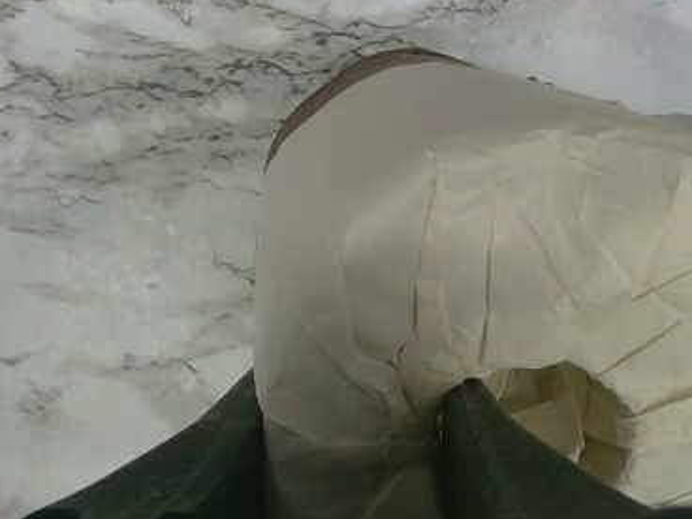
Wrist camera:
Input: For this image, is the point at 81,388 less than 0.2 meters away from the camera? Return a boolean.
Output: false
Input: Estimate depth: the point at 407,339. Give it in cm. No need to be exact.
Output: Maybe 12 centimeters.
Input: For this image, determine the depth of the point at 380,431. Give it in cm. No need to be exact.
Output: Around 12 centimeters.
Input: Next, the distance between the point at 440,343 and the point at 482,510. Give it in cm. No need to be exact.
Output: The distance is about 4 centimeters.
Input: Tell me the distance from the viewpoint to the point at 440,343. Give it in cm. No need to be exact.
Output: 12 centimeters or so.
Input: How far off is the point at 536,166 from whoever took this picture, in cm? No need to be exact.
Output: Depth: 12 centimeters.
